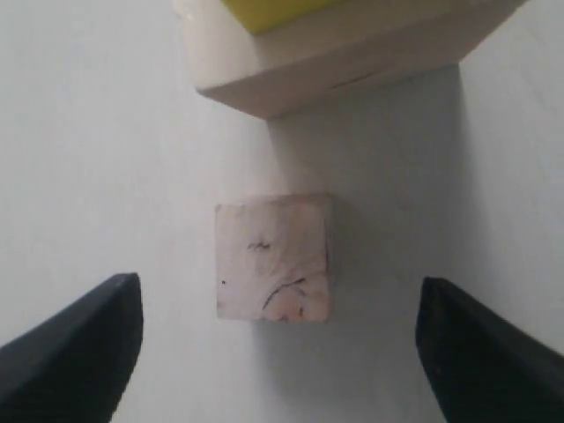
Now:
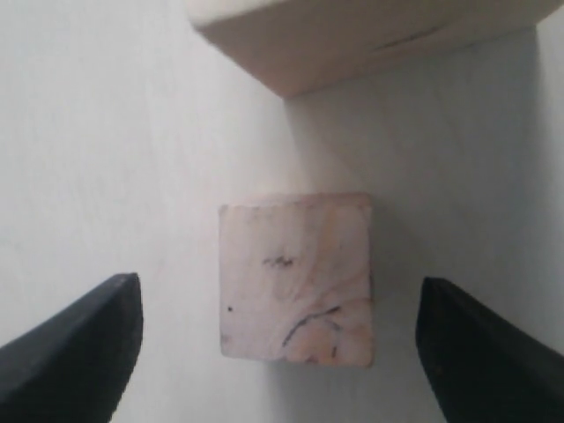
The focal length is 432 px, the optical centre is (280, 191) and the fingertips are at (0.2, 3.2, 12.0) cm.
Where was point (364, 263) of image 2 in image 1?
[321, 245]
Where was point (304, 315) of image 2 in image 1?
[278, 285]
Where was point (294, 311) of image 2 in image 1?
[271, 283]
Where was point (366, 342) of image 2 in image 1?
[324, 303]
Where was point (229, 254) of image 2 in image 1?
[222, 241]
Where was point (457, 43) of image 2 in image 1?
[396, 78]
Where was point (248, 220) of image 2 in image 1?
[236, 215]
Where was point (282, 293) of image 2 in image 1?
[262, 270]
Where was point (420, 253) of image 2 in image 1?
[374, 238]
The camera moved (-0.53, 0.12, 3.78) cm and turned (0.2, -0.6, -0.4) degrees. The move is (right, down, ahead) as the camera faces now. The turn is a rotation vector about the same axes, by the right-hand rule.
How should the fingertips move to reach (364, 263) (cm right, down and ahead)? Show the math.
Same point in image 1: (321, 245)
Lens distortion: small
With the camera's turn undone = (321, 245) rotated by (-0.2, 0.6, 0.4) degrees = (325, 247)
Shift in x = 325 - 364 = -39 px
Pixels from centre = 325 - 280 = 45 px
Depth = (focal length · move right - pixels from centre · move ahead) / shift = (432 · (-0.53) - 45 · 3.78) / (-39) = (-228.96 - 170.1) / (-39) = -399.06 / (-39) = 10.2 cm
Right of the camera = (x - centre x) · depth / focal length = (364 - 280) · 10.2 / 432 = 2.0 cm
Down from the camera = (y - centre y) · depth / focal length = (263 - 191) · 10.2 / 432 = 1.7 cm
From the fingertips = (right, down, depth) - fingertips = (2.0, 1.7, 10.2) - (0.2, 3.2, 12.0) = (1.8, -1.5, -1.8) cm
Between the fingers? no
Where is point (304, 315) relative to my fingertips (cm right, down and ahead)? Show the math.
Same point in image 1: (278, 285)
Lens distortion: small
With the camera's turn undone = (278, 285) rotated by (-0.2, 0.6, 0.4) degrees = (282, 287)
Shift in y = 287 - 315 = -28 px
Pixels from centre = 287 - 191 = 96 px
Depth = (focal length · move down - pixels from centre · move ahead) / shift = (432 · 0.12 - 96 · 3.78) / (-28) = (51.84 - 362.88) / (-28) = -311.04 / (-28) = 11.1 cm
Right of the camera = (x - centre x) · depth / focal length = (304 - 280) · 11.1 / 432 = 0.6 cm
Down from the camera = (y - centre y) · depth / focal length = (315 - 191) · 11.1 / 432 = 3.2 cm
From the fingertips = (right, down, depth) - fingertips = (0.6, 3.2, 11.1) - (0.2, 3.2, 12.0) = (0.4, 0.0, -0.9) cm
Between the fingers? yes
